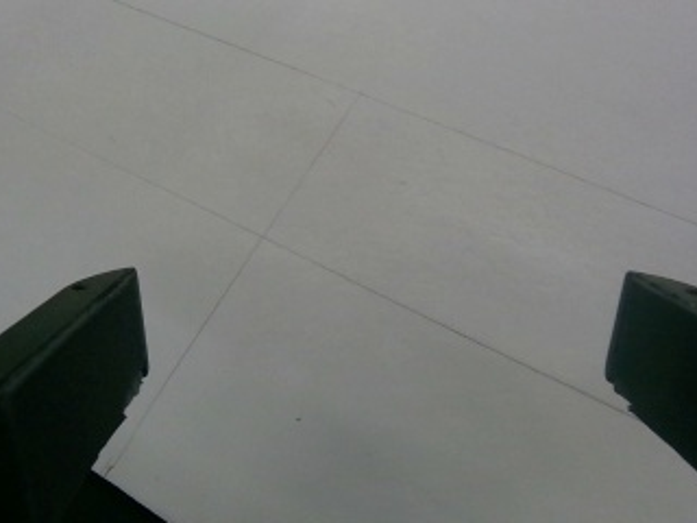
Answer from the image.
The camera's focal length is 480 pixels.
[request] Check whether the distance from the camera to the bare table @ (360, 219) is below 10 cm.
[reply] nope
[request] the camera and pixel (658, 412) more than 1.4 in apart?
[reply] yep
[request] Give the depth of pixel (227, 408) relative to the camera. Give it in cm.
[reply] 17.6 cm
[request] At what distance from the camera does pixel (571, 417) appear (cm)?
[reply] 17.6 cm
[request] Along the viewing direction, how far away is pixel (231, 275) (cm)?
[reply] 19.8 cm
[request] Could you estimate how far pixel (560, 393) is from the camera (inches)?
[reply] 7.1 in
